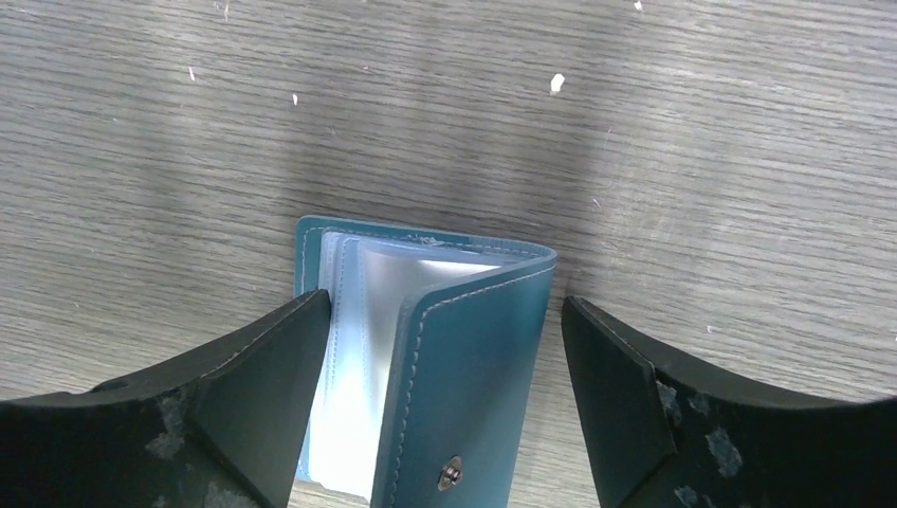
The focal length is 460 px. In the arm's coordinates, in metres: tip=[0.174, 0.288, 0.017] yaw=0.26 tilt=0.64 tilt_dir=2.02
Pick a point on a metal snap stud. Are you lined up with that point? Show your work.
Metal snap stud: pixel (450, 476)
Going straight down, the gripper lands at: (441, 307)
Offset right in the picture ≈ 0.009 m
Offset up in the picture ≈ -0.026 m
Picture right, in the arm's axes = (cos(yaw), sin(yaw)) = (cos(0.26), sin(0.26)) = (0.966, 0.257)
Picture up, in the arm's axes = (-sin(yaw), cos(yaw)) = (-0.257, 0.966)
Move = offset right × picture right + offset up × picture up = 0.009 × (0.966, 0.257) + (-0.026) × (-0.257, 0.966) = (0.015, -0.023) m
New position = tip + move = (0.174, 0.288) + (0.015, -0.023) = (0.189, 0.265) m
Distance to move = √(0.015² + (-0.023)²) = 0.027 m
Lined up (within 0.02 m)? 0.027 ≥ 0.02, so no
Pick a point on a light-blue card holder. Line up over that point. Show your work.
Light-blue card holder: pixel (437, 291)
Going straight down, the gripper lands at: (441, 307)
Offset right in the picture ≈ 0.008 m
Offset up in the picture ≈ 0.025 m
Picture right, in the arm's axes = (cos(yaw), sin(yaw)) = (cos(0.26), sin(0.26)) = (0.966, 0.257)
Picture up, in the arm's axes = (-sin(yaw), cos(yaw)) = (-0.257, 0.966)
Move = offset right × picture right + offset up × picture up = 0.008 × (0.966, 0.257) + 0.025 × (-0.257, 0.966) = (0.001, 0.026) m
New position = tip + move = (0.174, 0.288) + (0.001, 0.026) = (0.175, 0.314) m
Distance to move = √(0.001² + 0.026²) = 0.026 m
Already lined up (within 0.02 m)? 0.026 ≥ 0.02, so no
